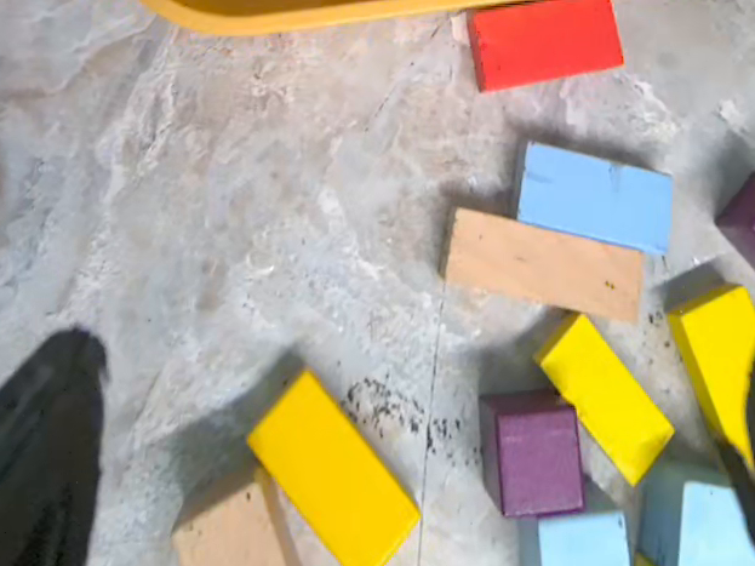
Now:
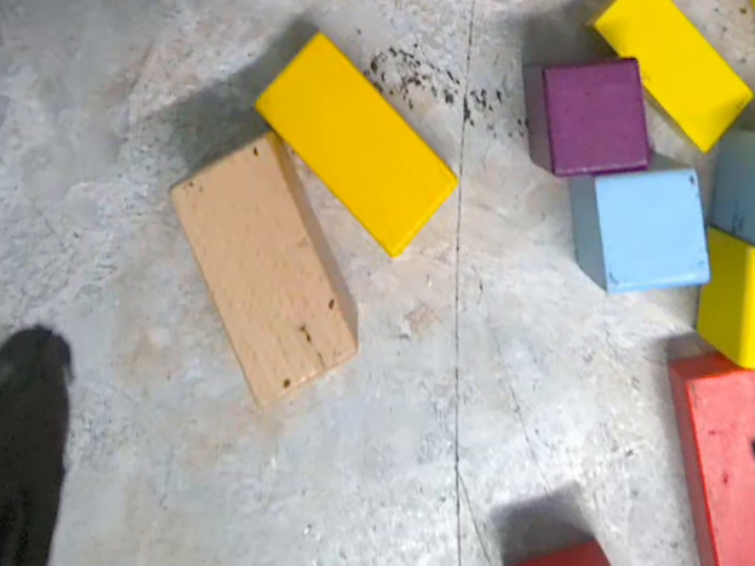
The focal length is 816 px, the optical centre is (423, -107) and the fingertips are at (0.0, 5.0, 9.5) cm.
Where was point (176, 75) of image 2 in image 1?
[177, 404]
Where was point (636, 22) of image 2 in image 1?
[575, 362]
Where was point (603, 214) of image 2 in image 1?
[544, 555]
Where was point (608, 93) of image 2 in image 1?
[550, 439]
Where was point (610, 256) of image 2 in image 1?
out of view
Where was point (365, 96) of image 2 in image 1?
[342, 432]
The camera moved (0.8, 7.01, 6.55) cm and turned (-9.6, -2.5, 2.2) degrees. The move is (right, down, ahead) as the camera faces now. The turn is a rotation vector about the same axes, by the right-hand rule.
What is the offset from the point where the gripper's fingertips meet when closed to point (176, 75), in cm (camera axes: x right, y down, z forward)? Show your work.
In image 1: (177, 404)
Lens distortion: small, but non-square pixels can throw off triangulation
Estimated depth ≈ 25.6 cm
Right of the camera ≈ -7.7 cm
Down from the camera ≈ 5.3 cm
Offset = (right, down, depth) - fingertips = (-7.7, 5.3, 25.6) - (0.0, 5.0, 9.5) = (-7.7, 0.3, 16.1) cm
Between the fingers? no
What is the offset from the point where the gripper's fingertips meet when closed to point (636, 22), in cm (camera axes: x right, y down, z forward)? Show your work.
In image 1: (575, 362)
Lens distortion: small, but non-square pixels can throw off triangulation
Estimated depth ≈ 25.7 cm
Right of the camera ≈ 6.7 cm
Down from the camera ≈ 3.8 cm
Offset = (right, down, depth) - fingertips = (6.7, 3.8, 25.7) - (0.0, 5.0, 9.5) = (6.7, -1.2, 16.2) cm
Between the fingers? no
